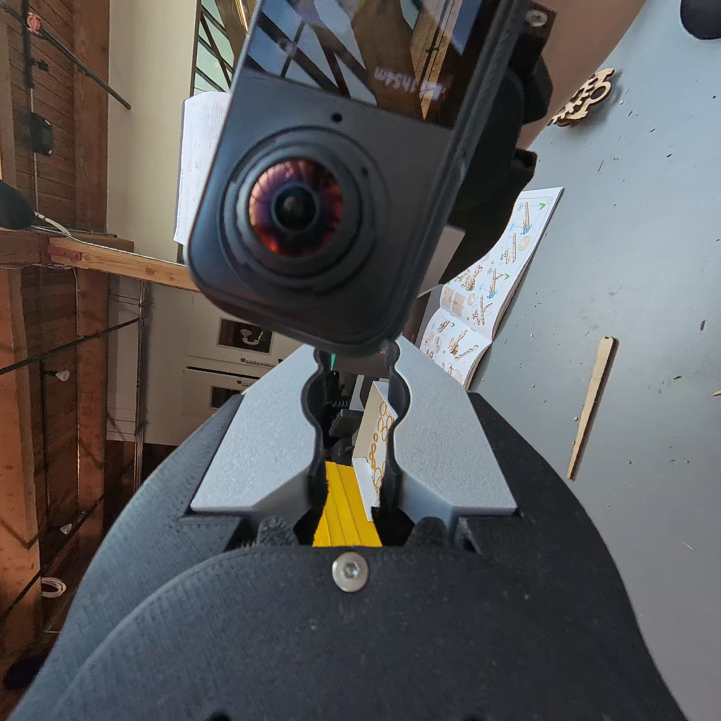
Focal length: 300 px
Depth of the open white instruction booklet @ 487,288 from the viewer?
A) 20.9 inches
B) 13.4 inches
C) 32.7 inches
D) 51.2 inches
B
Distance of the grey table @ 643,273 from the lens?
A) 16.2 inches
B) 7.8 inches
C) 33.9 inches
B
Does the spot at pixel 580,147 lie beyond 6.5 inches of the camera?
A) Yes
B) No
A
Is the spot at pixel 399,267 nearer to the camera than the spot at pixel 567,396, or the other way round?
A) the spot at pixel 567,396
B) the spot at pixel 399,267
B
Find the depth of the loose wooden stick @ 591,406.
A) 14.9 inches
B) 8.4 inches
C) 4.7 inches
B
